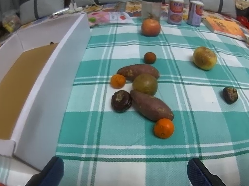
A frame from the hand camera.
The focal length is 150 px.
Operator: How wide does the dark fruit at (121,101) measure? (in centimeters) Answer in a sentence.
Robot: From the image, the width of the dark fruit at (121,101) is estimated at 4.0 cm.
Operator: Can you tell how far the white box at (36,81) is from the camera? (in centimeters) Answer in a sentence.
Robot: Seen from the camera, the white box at (36,81) lies at a depth of 20.0 cm.
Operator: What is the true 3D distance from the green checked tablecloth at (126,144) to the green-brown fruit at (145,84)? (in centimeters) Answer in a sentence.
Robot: A string stretched from the green checked tablecloth at (126,144) to the green-brown fruit at (145,84) would measure 11.2 cm.
